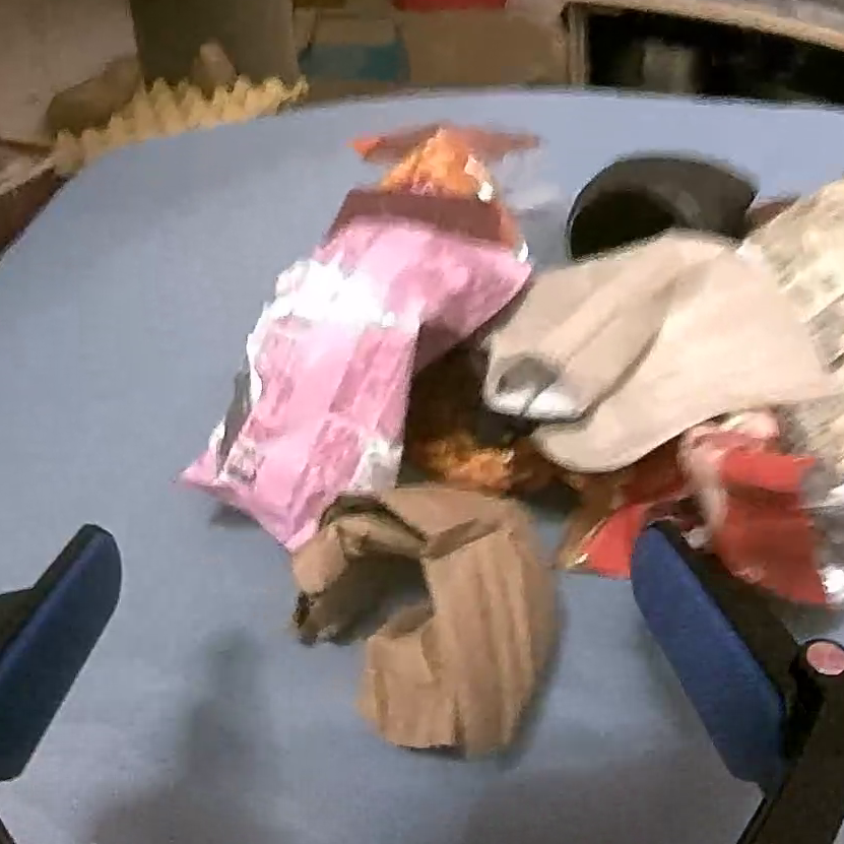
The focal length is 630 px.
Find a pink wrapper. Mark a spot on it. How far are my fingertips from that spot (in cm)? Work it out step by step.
Where the fingertips would meet: at (370, 507), depth ≈ 13.1 cm
Pink wrapper: at (384, 297), depth ≈ 16.1 cm
Ahead = object depth − fingertip depth = 16.1 − 13.1 = 3.0 cm
Right of the fingertips ≈ 0.3 cm
Down from the fingertips ≈ -4.7 cm
Straight-line distance = √(ahead² + right² + down²) = √(3.0² + 0.3² + (-4.7)²) = 5.6 cm
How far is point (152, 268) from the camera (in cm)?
30.8
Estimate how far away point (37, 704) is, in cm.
7.0
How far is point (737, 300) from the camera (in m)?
0.149
